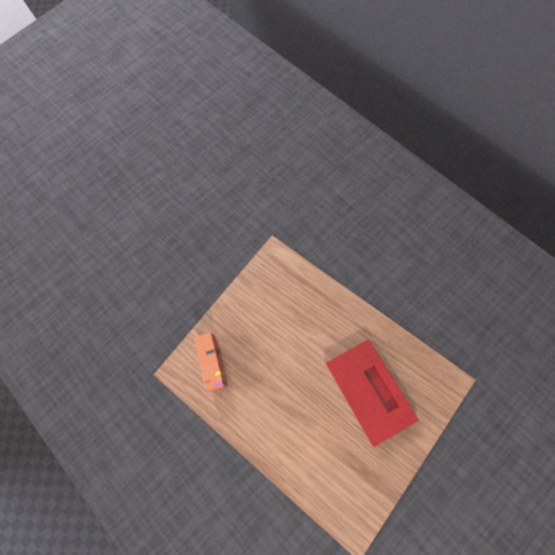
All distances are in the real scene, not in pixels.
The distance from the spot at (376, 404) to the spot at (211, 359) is 21 centimetres.
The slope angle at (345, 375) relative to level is 0°.
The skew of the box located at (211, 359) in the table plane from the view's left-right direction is 74°.
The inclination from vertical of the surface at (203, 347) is 90°.
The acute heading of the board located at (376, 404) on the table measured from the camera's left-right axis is 62°.
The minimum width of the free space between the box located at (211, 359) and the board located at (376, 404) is 13 centimetres.
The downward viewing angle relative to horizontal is 72°.
